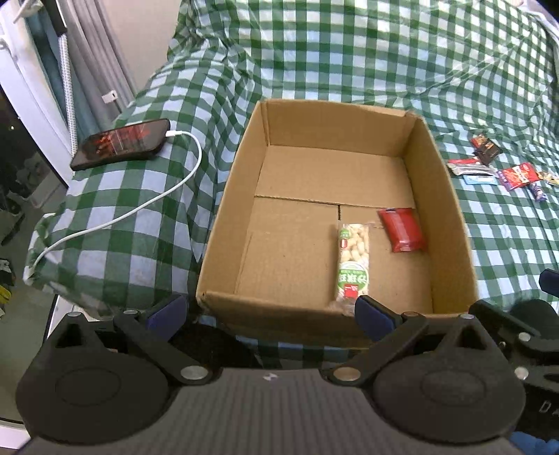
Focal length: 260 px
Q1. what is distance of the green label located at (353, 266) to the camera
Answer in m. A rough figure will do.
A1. It's 0.30 m away.

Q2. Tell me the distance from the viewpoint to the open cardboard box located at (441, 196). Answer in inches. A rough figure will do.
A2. About 11 in.

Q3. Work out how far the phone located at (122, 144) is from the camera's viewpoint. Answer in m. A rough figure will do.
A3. Estimated at 0.30 m.

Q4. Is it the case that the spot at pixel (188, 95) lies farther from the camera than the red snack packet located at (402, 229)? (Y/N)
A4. Y

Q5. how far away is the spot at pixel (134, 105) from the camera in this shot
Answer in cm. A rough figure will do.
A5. Close to 38 cm.

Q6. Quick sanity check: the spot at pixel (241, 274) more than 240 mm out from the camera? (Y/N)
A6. Y

